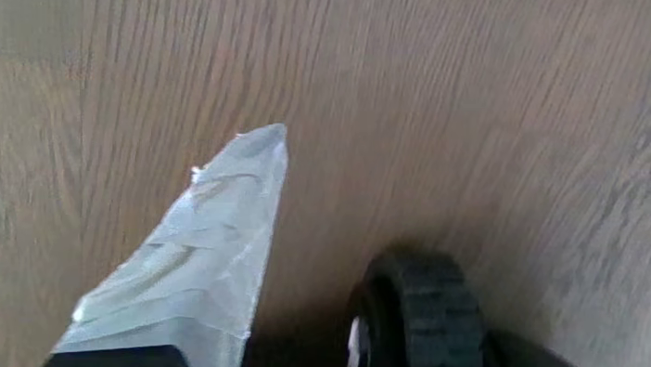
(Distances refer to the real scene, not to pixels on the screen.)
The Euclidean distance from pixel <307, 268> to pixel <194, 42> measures 194 mm.
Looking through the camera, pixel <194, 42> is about 368 mm away.
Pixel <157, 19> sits 357 mm from the camera.
